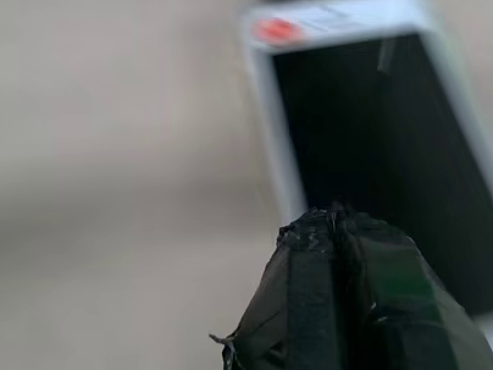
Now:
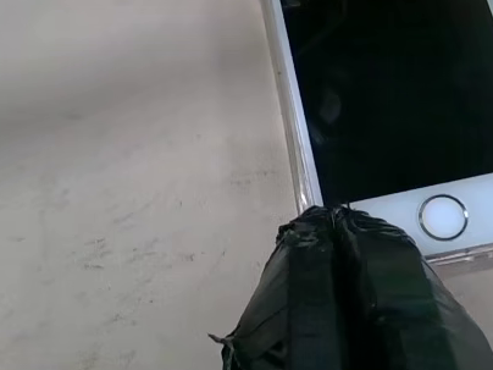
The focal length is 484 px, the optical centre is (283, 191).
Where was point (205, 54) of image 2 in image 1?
[221, 183]
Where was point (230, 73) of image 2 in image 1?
[246, 205]
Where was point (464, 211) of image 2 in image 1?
hidden
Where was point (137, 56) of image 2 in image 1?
[148, 180]
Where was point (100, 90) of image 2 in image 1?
[107, 215]
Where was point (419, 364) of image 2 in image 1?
on the gripper
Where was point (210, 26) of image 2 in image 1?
[226, 154]
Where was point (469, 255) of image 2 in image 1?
out of view
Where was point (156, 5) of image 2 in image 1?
[169, 128]
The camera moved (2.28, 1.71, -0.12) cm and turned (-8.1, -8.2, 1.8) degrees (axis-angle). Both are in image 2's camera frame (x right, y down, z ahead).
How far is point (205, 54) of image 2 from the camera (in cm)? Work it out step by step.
In image 1: (221, 183)
Lens distortion: small
With the camera's turn undone = (221, 183) rotated by (8.1, 8.2, -1.8) degrees = (289, 115)
Shift in x = 289 - 205 = 84 px
Pixels from centre = 289 - 283 = 6 px
Depth = (focal length · move right - pixels from centre · move ahead) / shift = (484 · 2.28 - 6 · (-0.12)) / 84 = (1103.52 - (-0.72)) / 84 = 1104.24 / 84 = 13.1 cm
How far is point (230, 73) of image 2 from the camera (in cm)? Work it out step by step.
In image 1: (246, 205)
Lens distortion: small
With the camera's turn undone = (246, 205) rotated by (8.1, 8.2, -1.8) degrees = (315, 136)
Shift in x = 315 - 230 = 85 px
Pixels from centre = 315 - 283 = 32 px
Depth = (focal length · move right - pixels from centre · move ahead) / shift = (484 · 2.28 - 32 · (-0.12)) / 85 = (1103.52 - (-3.84)) / 85 = 1107.36 / 85 = 13.0 cm
